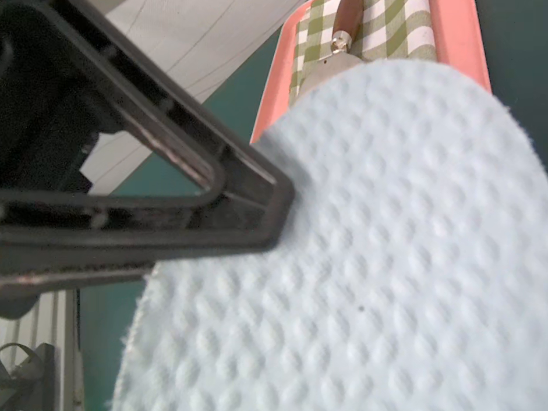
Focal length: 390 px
How much more distant than the point at (339, 251) is the point at (331, 38)? A rough figure will do.
Answer: 34 centimeters
How much more distant than the pale blue insole at (373, 305) is the point at (229, 64)? A rough figure will do.
Answer: 54 centimeters
Is the point at (479, 183) out past 9.1 centimeters from the camera?
Answer: no
How far are the point at (126, 379) and the pale blue insole at (373, 305) from each other? A rough figure will do.
Answer: 5 centimeters
distance camera the point at (328, 122)
A rough figure will do.
Answer: 8 centimeters
